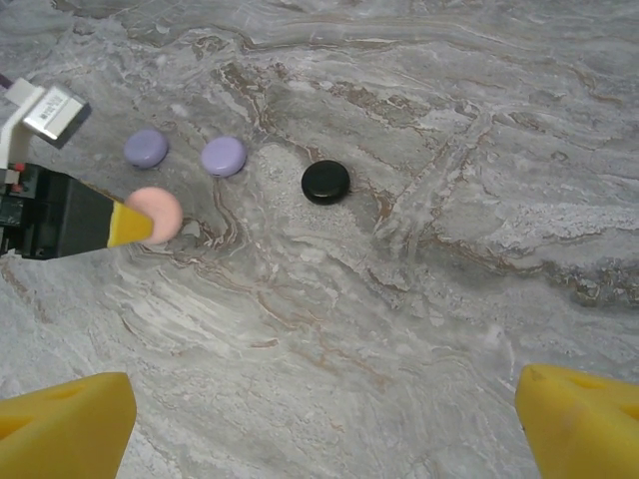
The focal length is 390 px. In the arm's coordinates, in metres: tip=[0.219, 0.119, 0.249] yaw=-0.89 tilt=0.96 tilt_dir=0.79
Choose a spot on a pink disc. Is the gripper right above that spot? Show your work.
Pink disc: pixel (156, 204)
Going straight down, the gripper lands at: (374, 433)
Gap right in the picture ≈ -0.166 m
Gap up in the picture ≈ 0.175 m
Picture right, in the arm's axes = (cos(yaw), sin(yaw)) = (cos(-0.89), sin(-0.89)) = (0.629, -0.777)
Picture up, in the arm's axes = (-sin(yaw), cos(yaw)) = (0.777, 0.629)
Move = gap right × picture right + gap up × picture up = -0.166 × (0.629, -0.777) + 0.175 × (0.777, 0.629) = (0.032, 0.239) m
New position = tip + move = (0.219, 0.119) + (0.032, 0.239) = (0.251, 0.358) m
Length of the move = √(0.032² + 0.239²) = 0.241 m
Lined up (within 0.02 m)? 0.241 ≥ 0.02, so no
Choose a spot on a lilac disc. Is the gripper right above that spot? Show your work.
Lilac disc: pixel (223, 157)
Going straight down, the gripper lands at: (374, 433)
Gap right in the picture ≈ -0.138 m
Gap up in the picture ≈ 0.269 m
Picture right, in the arm's axes = (cos(yaw), sin(yaw)) = (cos(-0.89), sin(-0.89)) = (0.629, -0.777)
Picture up, in the arm's axes = (-sin(yaw), cos(yaw)) = (0.777, 0.629)
Move = gap right × picture right + gap up × picture up = -0.138 × (0.629, -0.777) + 0.269 × (0.777, 0.629) = (0.122, 0.276) m
New position = tip + move = (0.219, 0.119) + (0.122, 0.276) = (0.341, 0.395) m
Length of the move = √(0.122² + 0.276²) = 0.302 m
Lined up (within 0.02 m)? 0.302 ≥ 0.02, so no
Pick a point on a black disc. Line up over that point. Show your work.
Black disc: pixel (324, 179)
Going straight down, the gripper lands at: (374, 433)
Gap right in the picture ≈ -0.028 m
Gap up in the picture ≈ 0.226 m
Picture right, in the arm's axes = (cos(yaw), sin(yaw)) = (cos(-0.89), sin(-0.89)) = (0.629, -0.777)
Picture up, in the arm's axes = (-sin(yaw), cos(yaw)) = (0.777, 0.629)
Move = gap right × picture right + gap up × picture up = -0.028 × (0.629, -0.777) + 0.226 × (0.777, 0.629) = (0.158, 0.164) m
New position = tip + move = (0.219, 0.119) + (0.158, 0.164) = (0.377, 0.283) m
Length of the move = √(0.158² + 0.164²) = 0.228 m
Lined up to begin with (within 0.02 m)? 0.228 ≥ 0.02, so no
